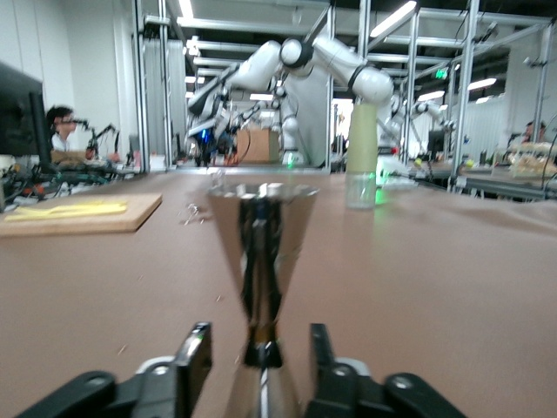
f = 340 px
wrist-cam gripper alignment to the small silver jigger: right: 3 millimeters, then up: 63 millimeters
